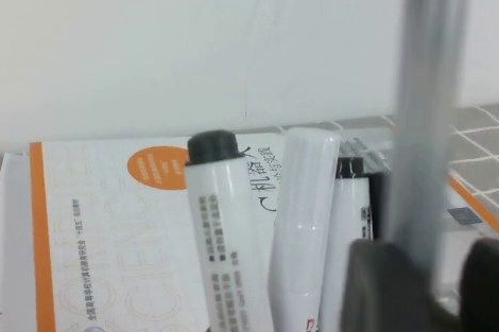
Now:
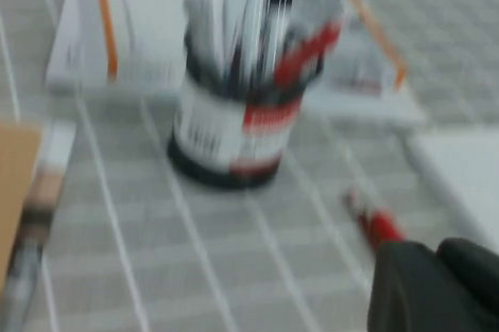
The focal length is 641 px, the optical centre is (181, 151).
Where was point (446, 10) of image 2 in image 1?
out of view
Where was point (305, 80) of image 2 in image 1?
out of view
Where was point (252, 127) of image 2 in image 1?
out of view
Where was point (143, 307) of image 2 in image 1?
out of view
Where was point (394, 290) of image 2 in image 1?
on the gripper
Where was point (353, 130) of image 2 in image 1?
out of view
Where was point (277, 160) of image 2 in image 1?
out of view
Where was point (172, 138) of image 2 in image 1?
out of view
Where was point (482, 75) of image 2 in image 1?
out of view
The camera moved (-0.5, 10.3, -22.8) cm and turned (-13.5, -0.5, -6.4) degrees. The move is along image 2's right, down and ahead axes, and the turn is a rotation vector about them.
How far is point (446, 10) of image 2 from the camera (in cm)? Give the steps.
In image 1: out of view, so can't triangulate
Estimated depth ~ 66.3 cm
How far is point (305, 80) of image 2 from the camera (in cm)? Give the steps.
In image 1: out of view, so can't triangulate
Estimated depth ~ 38.9 cm
